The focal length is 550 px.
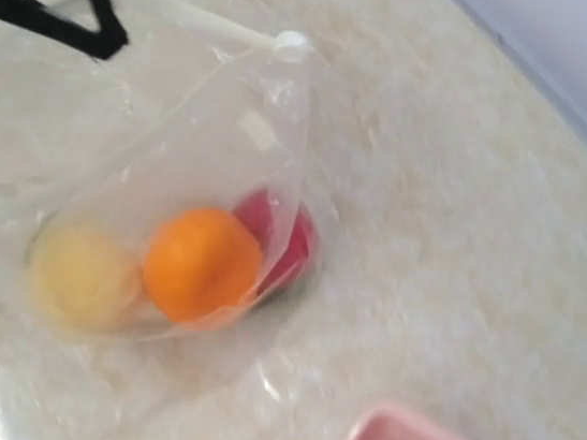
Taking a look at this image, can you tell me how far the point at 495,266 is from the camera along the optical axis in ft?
1.470

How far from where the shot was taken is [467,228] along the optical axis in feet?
1.533

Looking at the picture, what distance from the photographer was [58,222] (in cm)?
44.6

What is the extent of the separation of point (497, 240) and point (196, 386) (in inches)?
10.97

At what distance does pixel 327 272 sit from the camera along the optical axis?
0.438m

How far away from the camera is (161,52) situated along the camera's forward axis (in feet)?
1.846

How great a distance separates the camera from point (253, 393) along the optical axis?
1.263ft

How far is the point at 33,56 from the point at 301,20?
0.302 meters

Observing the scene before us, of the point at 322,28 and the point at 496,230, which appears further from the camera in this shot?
the point at 322,28

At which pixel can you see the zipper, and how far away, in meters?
(225, 26), 0.588 meters

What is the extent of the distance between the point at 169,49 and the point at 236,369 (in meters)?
0.352

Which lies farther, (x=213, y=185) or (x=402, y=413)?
(x=213, y=185)

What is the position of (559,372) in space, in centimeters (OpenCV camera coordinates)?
(21.1, 12.1, 40.2)

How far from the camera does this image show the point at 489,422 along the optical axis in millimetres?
381

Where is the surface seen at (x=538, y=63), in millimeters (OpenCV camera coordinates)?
(286, -181, 595)

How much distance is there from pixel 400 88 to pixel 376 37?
0.082 meters

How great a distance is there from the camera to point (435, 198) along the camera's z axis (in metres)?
0.481

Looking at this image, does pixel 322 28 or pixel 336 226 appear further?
pixel 322 28
